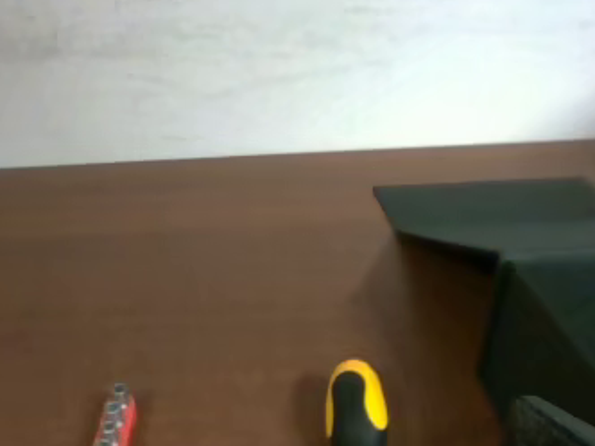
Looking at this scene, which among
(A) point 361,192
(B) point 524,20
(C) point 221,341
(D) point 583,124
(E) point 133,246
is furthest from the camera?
(D) point 583,124

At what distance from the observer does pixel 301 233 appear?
486mm

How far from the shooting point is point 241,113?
606 millimetres

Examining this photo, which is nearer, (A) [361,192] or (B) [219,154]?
(A) [361,192]

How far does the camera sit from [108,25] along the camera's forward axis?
0.544 meters

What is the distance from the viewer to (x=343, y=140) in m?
0.637

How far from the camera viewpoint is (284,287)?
0.420m

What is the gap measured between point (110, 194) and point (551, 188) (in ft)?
1.353

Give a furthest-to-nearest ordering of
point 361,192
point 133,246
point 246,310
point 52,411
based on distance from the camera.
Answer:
point 361,192
point 133,246
point 246,310
point 52,411

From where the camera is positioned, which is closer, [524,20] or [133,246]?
[133,246]

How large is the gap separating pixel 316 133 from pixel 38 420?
41.4 centimetres

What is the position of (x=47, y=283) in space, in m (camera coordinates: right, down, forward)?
(-0.186, 0.045, 0.415)

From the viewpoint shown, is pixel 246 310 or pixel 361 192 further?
pixel 361 192

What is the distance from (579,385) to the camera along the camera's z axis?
25.9 cm

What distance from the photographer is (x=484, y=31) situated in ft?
1.977

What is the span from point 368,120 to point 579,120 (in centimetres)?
23.2

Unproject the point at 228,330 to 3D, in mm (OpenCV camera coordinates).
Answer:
(-46, 70, 378)

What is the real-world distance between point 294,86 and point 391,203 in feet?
0.536

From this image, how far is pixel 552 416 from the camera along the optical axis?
0.087 m

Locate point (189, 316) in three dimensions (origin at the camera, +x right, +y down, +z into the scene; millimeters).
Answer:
(-74, 63, 390)

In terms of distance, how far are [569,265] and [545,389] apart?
7.1 centimetres

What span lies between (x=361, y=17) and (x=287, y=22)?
72 millimetres

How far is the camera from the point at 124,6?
0.539 m
